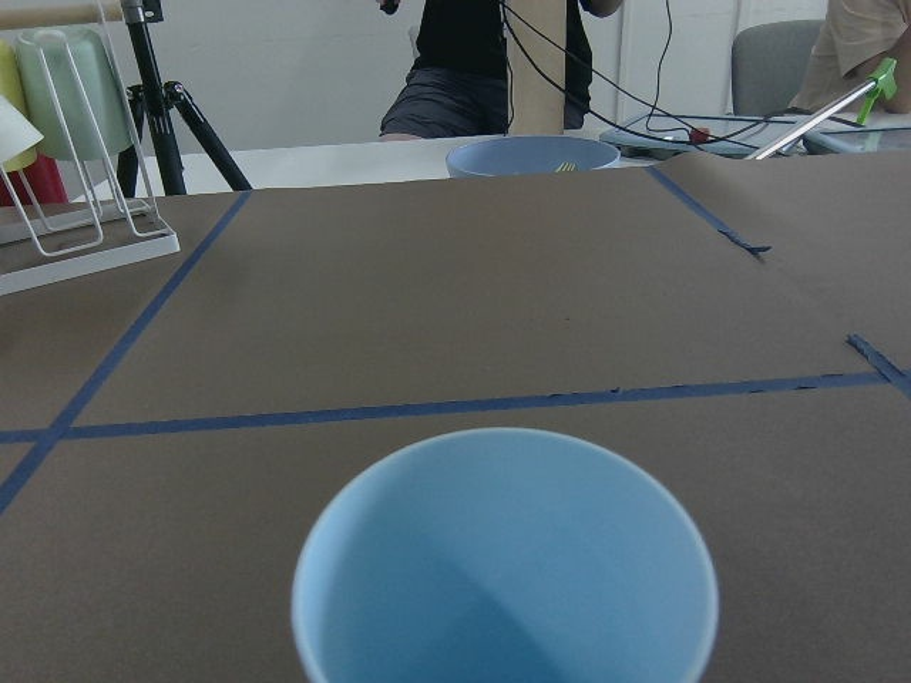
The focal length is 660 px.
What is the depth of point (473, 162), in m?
0.798
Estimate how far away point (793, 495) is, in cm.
25.2
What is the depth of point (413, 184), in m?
0.651
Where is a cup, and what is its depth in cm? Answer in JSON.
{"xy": [506, 559], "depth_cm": 18.7}
